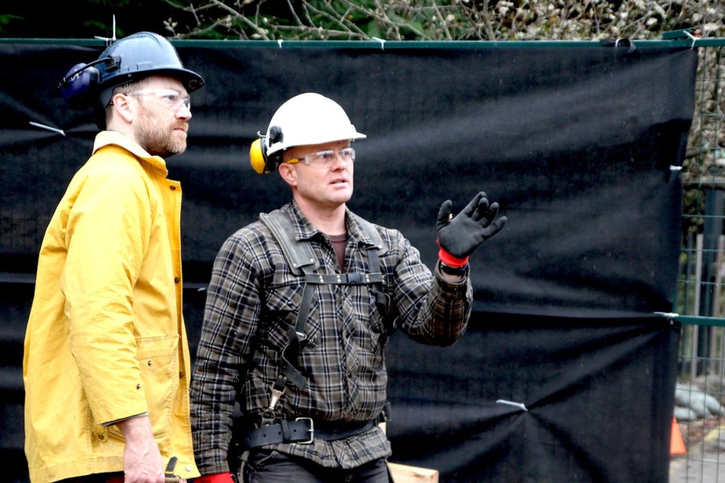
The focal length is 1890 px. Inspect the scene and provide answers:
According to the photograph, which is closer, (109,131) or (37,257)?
(109,131)

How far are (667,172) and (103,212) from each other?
4.14m

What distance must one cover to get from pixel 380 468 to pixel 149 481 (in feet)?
5.40

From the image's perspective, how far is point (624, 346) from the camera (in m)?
9.07

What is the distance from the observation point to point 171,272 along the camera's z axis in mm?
5910

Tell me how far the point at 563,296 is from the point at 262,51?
2.04 metres

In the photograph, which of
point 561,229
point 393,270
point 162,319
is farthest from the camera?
point 561,229

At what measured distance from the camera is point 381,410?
695 centimetres

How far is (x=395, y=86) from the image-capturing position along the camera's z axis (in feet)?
31.3

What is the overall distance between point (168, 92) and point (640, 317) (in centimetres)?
348

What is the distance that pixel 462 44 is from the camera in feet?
30.6

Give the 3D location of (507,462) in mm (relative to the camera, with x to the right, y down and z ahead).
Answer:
(719, 1099, 9375)

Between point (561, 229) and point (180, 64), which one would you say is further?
point (561, 229)

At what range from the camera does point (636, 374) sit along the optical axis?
9023 millimetres

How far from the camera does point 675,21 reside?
42.8 ft

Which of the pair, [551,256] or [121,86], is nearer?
[121,86]

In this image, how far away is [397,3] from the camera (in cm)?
1318

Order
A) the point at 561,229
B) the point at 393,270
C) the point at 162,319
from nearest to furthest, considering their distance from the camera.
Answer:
1. the point at 162,319
2. the point at 393,270
3. the point at 561,229

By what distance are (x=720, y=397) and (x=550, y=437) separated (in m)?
0.86

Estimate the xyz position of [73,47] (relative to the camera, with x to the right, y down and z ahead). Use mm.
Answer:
(-1542, -1038, 10062)

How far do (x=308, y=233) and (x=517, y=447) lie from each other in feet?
9.43

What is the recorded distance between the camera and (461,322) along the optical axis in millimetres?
6762

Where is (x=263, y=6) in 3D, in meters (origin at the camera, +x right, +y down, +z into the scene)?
(-0.85, -2.02, 16.20)
